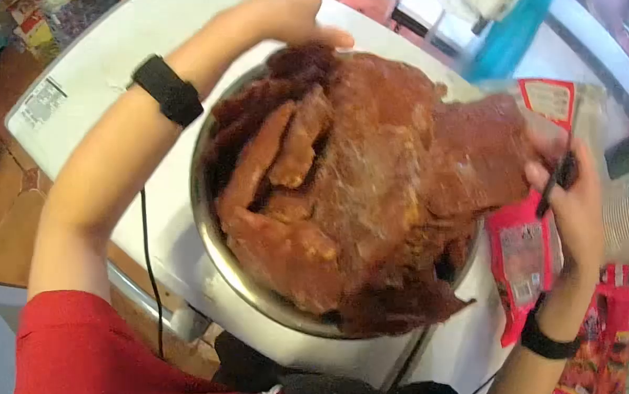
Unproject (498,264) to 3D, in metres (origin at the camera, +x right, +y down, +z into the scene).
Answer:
(0.322, 0.117, 0.493)

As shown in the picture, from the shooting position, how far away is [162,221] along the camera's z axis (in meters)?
0.421

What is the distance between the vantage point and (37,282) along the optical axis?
0.155 meters

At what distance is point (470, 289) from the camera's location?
49.7cm

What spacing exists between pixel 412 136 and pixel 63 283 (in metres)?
0.290

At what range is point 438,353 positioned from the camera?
1.472 feet

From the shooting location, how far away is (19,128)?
1.387 feet

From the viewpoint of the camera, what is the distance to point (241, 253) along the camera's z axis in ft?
1.014

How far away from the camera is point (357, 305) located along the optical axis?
1.026 feet

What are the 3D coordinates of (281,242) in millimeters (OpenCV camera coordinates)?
(-28, 38, 268)

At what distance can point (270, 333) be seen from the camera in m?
0.419

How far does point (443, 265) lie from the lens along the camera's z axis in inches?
13.23

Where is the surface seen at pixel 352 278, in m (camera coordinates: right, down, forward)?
(0.034, 0.072, 0.282)
